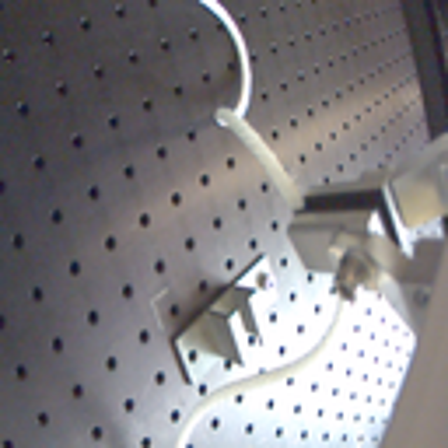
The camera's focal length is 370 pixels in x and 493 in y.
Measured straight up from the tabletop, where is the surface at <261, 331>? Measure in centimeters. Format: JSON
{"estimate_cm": 2.8}
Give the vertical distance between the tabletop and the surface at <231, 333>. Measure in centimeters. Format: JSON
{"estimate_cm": 2.7}
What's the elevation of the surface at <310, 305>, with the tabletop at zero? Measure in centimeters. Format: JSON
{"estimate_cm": 0.0}
